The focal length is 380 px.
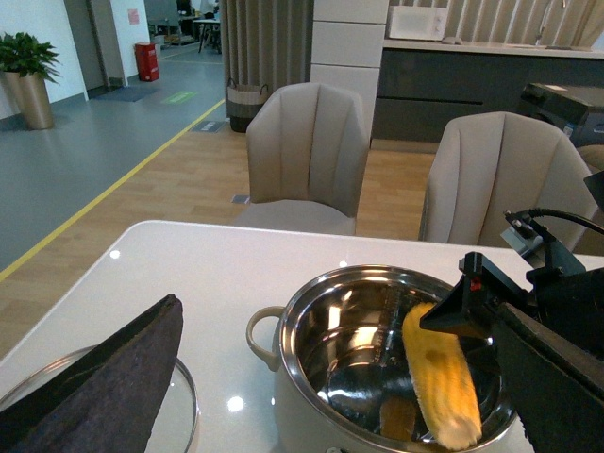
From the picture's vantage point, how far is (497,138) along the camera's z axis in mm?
1111

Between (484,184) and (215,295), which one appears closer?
(215,295)

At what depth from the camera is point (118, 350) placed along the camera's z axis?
2.97 inches

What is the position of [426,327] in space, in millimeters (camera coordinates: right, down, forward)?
(111, 84, 333)

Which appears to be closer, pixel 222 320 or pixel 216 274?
pixel 222 320

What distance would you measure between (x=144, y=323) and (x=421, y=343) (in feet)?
1.002

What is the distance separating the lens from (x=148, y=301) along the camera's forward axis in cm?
63.2

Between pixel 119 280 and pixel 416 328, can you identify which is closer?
pixel 416 328

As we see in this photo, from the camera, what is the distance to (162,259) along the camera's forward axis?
2.416ft

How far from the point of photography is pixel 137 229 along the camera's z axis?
0.822 meters

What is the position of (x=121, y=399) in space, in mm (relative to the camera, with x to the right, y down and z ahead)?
(-35, 33, 73)

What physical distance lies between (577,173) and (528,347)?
1.216 meters

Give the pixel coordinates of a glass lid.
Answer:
(187, 400)

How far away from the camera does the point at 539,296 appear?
0.284 m

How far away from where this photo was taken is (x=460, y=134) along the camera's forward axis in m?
1.089

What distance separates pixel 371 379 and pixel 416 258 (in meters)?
0.371

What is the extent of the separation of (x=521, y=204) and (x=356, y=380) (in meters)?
0.959

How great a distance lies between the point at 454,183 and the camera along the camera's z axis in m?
1.100
